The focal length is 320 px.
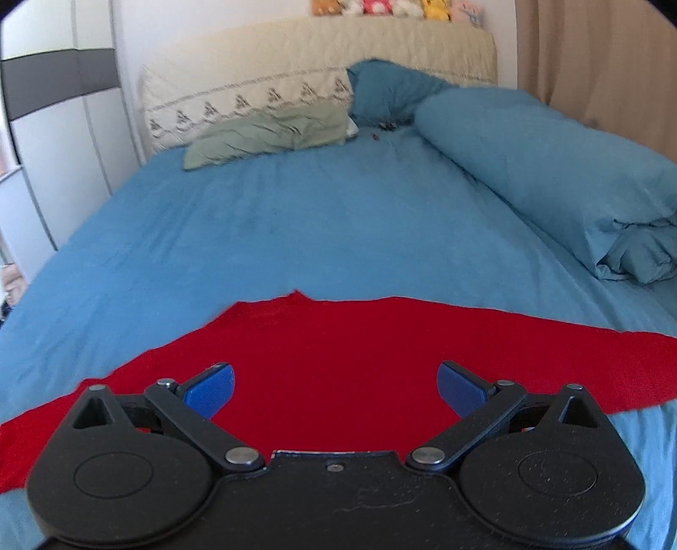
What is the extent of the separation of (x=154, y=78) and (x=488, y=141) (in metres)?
1.49

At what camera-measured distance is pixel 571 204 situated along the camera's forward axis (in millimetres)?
405

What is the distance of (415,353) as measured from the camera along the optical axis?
1.084 feet

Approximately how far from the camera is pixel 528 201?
0.52 meters

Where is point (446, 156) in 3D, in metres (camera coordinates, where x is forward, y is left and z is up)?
(0.835, -0.327, 0.421)

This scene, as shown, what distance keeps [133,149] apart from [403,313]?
172.6 cm

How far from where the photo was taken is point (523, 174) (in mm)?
507

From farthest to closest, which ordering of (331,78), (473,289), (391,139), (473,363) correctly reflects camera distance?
1. (331,78)
2. (391,139)
3. (473,289)
4. (473,363)

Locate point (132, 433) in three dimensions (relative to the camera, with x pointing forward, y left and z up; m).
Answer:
(0.060, 0.051, -0.034)

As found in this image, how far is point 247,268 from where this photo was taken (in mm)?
485

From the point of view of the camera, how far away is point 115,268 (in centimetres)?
52.1

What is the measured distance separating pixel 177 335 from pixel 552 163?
0.68m

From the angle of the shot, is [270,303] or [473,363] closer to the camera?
[473,363]

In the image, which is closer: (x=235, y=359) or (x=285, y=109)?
(x=235, y=359)

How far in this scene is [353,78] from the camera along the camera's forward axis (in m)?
1.19

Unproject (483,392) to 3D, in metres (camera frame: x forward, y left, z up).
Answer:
(0.095, -0.049, -0.032)

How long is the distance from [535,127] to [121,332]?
84.4 cm

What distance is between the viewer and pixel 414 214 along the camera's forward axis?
0.57 m

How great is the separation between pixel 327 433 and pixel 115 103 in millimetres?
1759

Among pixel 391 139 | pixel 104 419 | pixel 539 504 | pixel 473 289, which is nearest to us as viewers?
pixel 539 504

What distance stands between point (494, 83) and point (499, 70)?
8.3 cm

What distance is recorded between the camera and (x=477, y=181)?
0.68 meters

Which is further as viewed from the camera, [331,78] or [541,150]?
[331,78]
